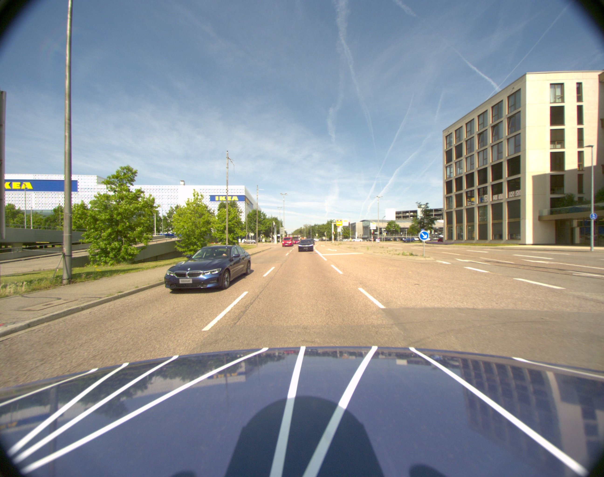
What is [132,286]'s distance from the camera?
784 centimetres

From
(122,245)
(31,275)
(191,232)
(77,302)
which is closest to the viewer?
(77,302)

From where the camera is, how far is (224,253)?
987 centimetres

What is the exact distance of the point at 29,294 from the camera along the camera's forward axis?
6.35m

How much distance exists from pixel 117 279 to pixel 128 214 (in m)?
6.31

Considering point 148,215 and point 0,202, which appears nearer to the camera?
point 0,202

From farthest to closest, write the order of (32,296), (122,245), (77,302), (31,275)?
(122,245) > (31,275) > (32,296) > (77,302)

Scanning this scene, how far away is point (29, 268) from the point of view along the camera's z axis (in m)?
14.3

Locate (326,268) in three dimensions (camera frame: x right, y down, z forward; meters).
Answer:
(1.40, 1.64, 12.67)

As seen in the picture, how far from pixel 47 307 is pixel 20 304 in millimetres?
871

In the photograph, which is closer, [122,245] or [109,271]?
[109,271]

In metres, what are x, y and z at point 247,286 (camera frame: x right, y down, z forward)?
(-2.09, 1.71, 7.92)

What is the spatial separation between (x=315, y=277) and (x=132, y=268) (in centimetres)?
1145

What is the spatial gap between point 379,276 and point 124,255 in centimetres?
1588

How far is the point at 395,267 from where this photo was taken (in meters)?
12.3

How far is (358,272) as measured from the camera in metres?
10.9

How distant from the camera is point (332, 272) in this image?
11.0 m

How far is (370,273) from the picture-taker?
10361 millimetres

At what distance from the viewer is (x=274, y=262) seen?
16.0 meters

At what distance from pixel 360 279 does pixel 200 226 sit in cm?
2324

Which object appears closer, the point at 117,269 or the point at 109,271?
the point at 109,271

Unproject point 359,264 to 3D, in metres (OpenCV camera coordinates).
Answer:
(3.71, 1.57, 13.96)

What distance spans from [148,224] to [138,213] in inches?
33.8
